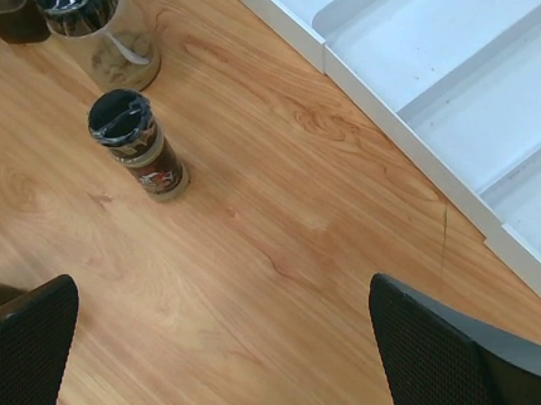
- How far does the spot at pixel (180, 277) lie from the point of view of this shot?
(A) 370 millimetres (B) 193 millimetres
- (A) 370 millimetres
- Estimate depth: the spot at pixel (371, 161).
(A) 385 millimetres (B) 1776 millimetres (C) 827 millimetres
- (A) 385 millimetres
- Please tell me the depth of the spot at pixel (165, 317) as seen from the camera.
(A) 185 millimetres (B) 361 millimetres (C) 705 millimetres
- (B) 361 millimetres
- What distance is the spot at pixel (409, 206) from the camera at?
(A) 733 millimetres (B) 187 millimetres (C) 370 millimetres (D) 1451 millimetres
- (C) 370 millimetres
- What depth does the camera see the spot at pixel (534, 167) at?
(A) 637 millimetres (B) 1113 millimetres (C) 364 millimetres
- (C) 364 millimetres
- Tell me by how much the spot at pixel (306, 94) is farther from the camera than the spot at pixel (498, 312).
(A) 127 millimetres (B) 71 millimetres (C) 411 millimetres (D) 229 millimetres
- (B) 71 millimetres
